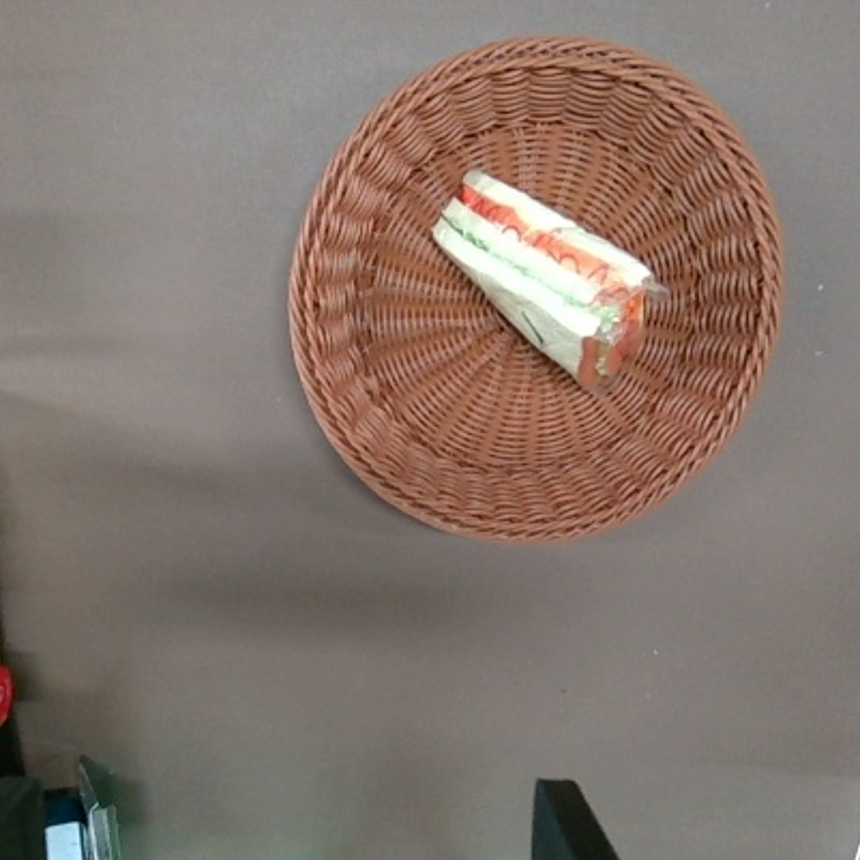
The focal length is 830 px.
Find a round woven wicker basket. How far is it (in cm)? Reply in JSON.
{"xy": [460, 423], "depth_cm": 56.1}
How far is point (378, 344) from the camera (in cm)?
54.7
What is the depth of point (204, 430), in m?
0.581
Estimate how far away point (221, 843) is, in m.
0.684
